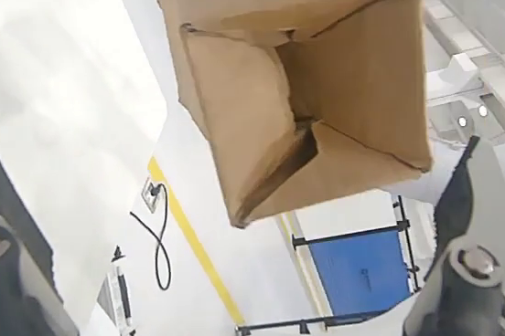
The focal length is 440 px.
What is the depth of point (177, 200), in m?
2.142
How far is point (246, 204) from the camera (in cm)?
16.4
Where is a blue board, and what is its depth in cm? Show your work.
Position in the image: (363, 273)
Edges: (322, 281), (405, 267)
Apparent span = √((405 - 322)² + (281 - 267)²) = 84 px
Physical span ≈ 69.8 cm
Distance = focal length × physical span / apparent span = 440 × 69.8 / 84 = 365.6 cm
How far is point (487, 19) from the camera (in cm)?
653.1
